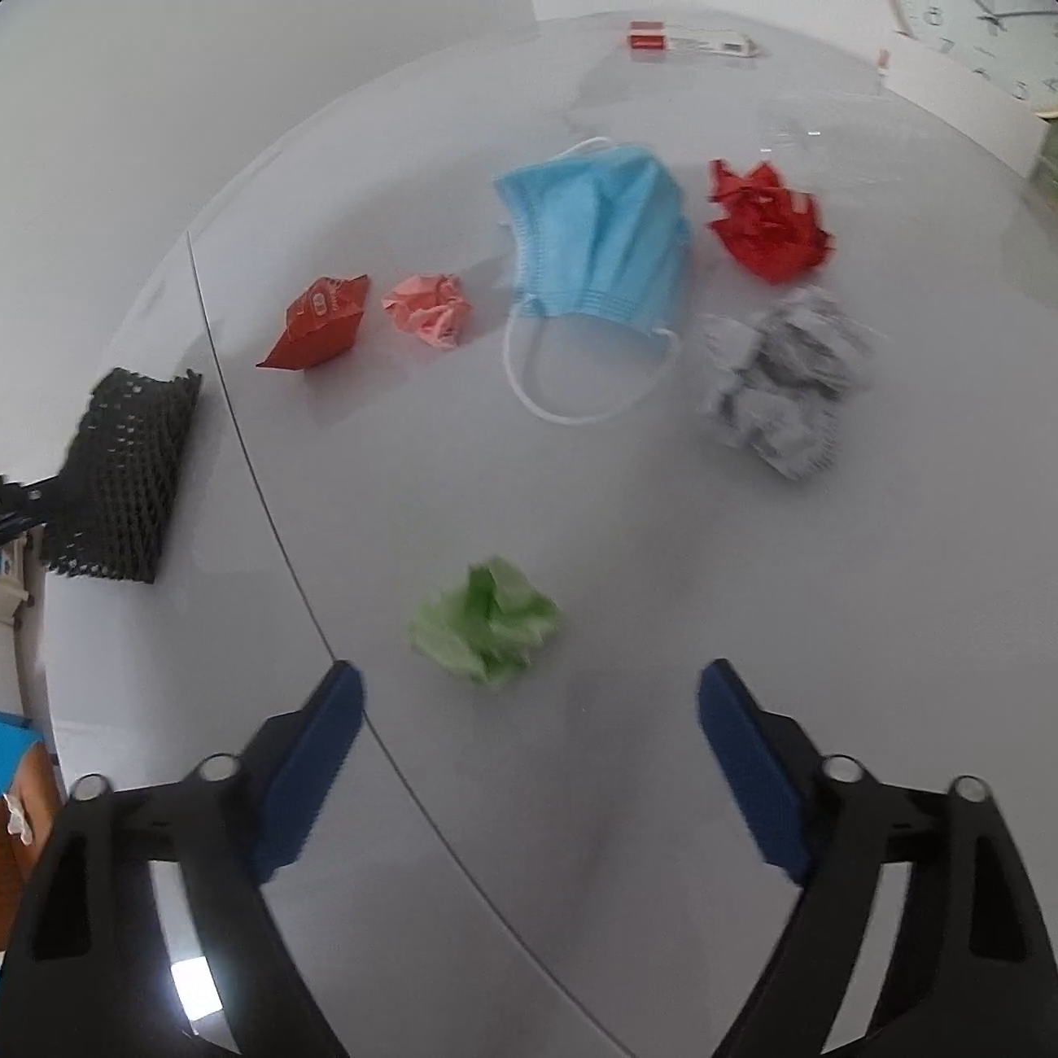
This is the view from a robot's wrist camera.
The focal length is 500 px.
Prompt: To grasp the green paper wad at column 486, row 631, what opening width is needed, in millimetres?
Response: I'd put it at 36 millimetres.

Prompt: Can you tell how far the crumpled newsprint ball at column 784, row 378 is from the camera, in millimetres?
Response: It's roughly 143 millimetres from the lens.

Prompt: Would you say the green paper wad at column 486, row 631 or the blue face mask at column 596, row 241 is farther from the camera?
Response: I think the blue face mask.

Prompt: Which is more close to camera, the red wrapper at column 319, row 322 or the red crumpled paper at column 766, row 219?
Response: The red crumpled paper, I think.

